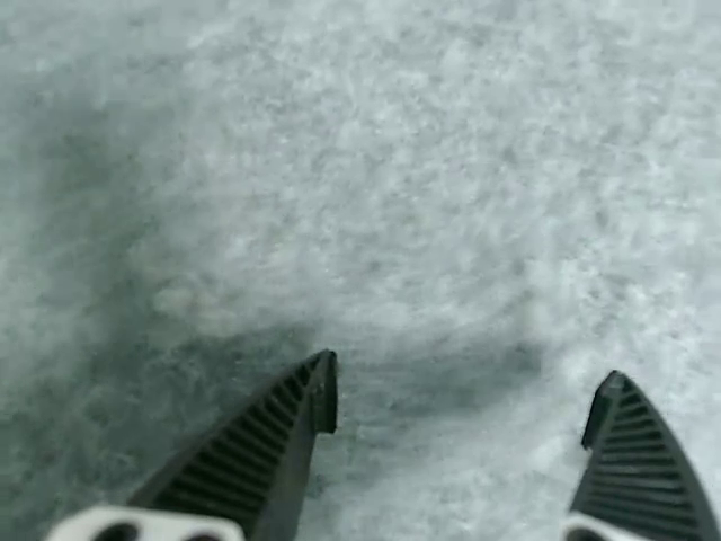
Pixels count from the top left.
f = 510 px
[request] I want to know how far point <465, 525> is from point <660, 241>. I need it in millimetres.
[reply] About 91 millimetres
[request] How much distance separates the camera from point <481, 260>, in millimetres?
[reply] About 139 millimetres
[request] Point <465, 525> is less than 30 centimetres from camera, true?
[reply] Yes
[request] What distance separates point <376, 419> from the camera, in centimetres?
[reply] About 13.4 centimetres
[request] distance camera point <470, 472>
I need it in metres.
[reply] About 0.132 metres
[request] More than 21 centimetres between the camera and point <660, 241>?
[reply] No
